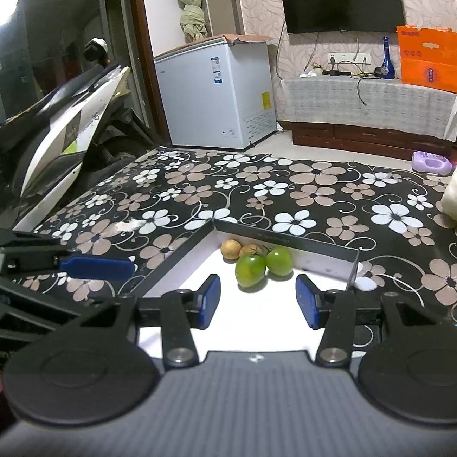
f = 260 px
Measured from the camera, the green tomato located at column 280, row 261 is 25.3 centimetres away.
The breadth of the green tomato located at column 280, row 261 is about 2.5 centimetres.
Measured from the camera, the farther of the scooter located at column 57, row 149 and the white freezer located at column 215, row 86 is the white freezer.
